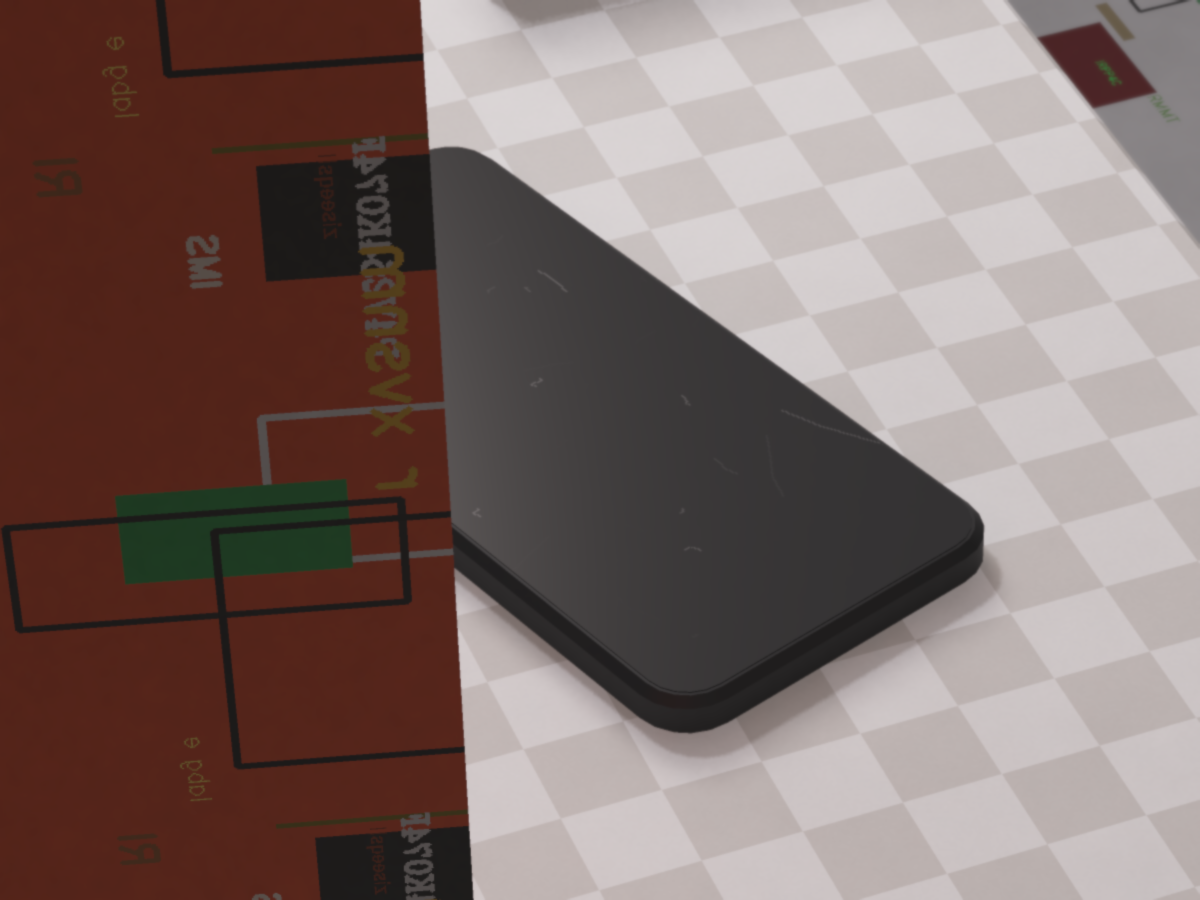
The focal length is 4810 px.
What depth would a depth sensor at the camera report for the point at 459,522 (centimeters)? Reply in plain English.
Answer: The estimated depth of the point at 459,522 from the camera is 76.6 centimetres.
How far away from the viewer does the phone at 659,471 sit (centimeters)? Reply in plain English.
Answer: The phone at 659,471 sits 77.5 centimetres from the camera.
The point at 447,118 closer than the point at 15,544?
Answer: no
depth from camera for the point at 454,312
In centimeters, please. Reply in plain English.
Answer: The camera depth at the point at 454,312 is 80.8 centimetres.
